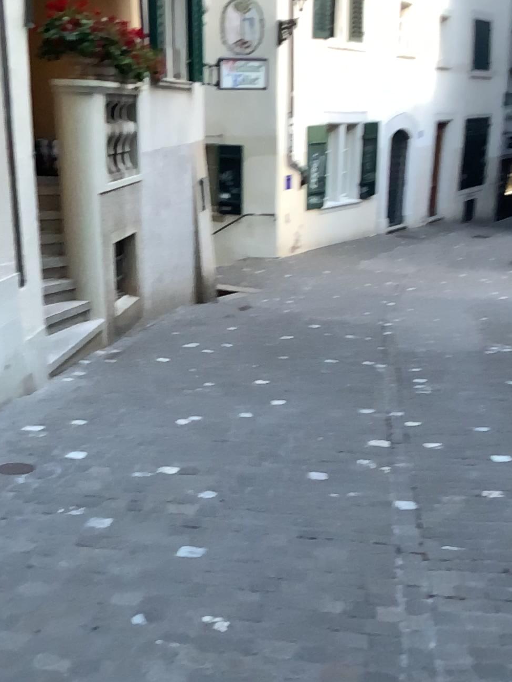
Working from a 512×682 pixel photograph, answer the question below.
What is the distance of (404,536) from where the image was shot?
3422 millimetres

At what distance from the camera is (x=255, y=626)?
2594 mm

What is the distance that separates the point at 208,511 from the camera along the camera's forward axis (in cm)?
357

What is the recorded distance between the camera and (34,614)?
2567 mm

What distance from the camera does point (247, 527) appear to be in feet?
11.2

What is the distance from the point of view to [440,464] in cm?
438

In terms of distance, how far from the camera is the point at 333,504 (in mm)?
3759

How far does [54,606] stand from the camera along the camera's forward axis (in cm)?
263
